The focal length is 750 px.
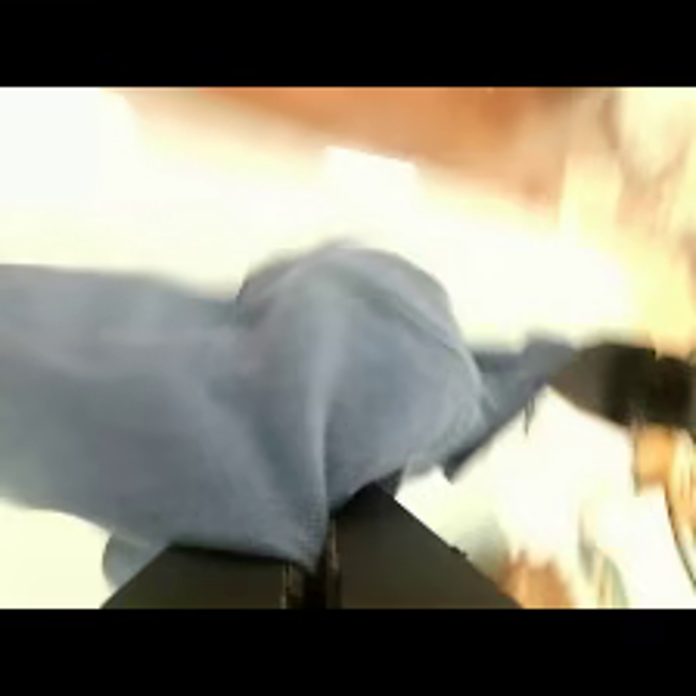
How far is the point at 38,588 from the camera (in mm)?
434
